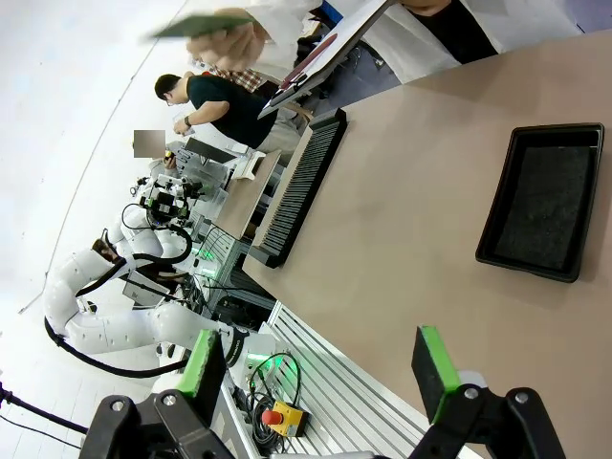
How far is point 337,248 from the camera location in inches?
28.40

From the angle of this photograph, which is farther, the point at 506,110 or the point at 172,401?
the point at 506,110

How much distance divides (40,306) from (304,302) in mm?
5102

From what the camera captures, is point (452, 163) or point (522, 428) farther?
point (452, 163)

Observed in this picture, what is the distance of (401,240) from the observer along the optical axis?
0.558m

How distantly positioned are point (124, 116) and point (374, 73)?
3.631m

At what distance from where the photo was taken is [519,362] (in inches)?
11.78

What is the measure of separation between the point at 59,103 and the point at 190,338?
5.029m

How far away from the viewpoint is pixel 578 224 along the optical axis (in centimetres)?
28.7

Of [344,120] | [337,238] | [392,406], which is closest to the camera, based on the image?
[392,406]

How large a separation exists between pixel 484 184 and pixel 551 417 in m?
0.322

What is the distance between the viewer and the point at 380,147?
2.413 ft

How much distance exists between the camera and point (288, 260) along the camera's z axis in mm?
895

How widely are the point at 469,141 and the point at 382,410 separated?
1.712ft

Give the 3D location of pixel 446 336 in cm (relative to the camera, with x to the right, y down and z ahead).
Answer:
(17.6, 12.6, 40.2)

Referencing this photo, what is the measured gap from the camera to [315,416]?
0.770 m

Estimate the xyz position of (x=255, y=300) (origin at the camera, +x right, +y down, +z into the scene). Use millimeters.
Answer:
(-333, 414, 2202)

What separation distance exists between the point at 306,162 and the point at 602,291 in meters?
0.873

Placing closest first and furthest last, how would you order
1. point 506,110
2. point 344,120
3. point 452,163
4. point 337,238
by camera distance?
point 506,110 → point 452,163 → point 337,238 → point 344,120

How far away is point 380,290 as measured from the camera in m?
0.553

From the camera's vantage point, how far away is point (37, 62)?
3.577m

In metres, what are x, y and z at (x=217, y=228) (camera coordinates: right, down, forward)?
(-0.701, -0.070, 2.645)

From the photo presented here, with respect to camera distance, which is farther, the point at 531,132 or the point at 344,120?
the point at 344,120
